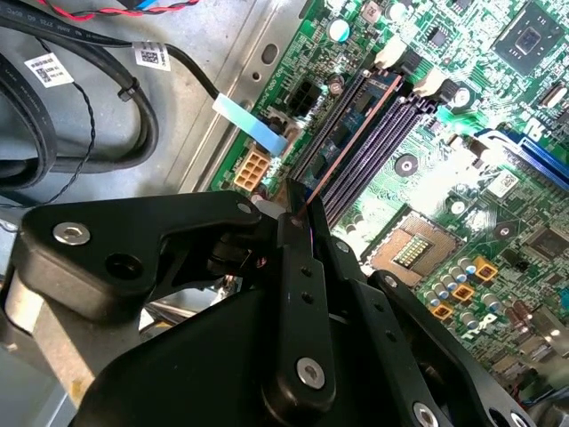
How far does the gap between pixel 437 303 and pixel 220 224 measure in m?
0.169

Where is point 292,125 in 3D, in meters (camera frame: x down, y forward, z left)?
(-0.039, 0.160, -0.004)

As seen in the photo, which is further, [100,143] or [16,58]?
[100,143]

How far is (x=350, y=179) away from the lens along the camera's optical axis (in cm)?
17.6

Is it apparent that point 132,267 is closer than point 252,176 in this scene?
Yes

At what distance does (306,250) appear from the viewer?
0.359ft

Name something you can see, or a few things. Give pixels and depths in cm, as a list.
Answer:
- ram (356, 122): 16.0 cm

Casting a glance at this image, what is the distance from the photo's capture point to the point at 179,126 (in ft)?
0.592

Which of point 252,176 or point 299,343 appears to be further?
point 252,176

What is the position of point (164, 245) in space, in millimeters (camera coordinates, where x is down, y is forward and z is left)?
(8, 84, 28)

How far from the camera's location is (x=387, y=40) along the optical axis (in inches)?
5.93

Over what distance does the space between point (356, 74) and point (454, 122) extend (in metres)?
0.055

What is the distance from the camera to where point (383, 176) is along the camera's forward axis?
181 millimetres

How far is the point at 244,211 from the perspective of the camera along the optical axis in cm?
11.3

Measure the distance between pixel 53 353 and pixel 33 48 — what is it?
5.88 inches

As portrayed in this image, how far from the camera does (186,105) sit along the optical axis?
176 millimetres

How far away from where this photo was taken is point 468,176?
183 millimetres

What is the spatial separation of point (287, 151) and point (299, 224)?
0.051 m
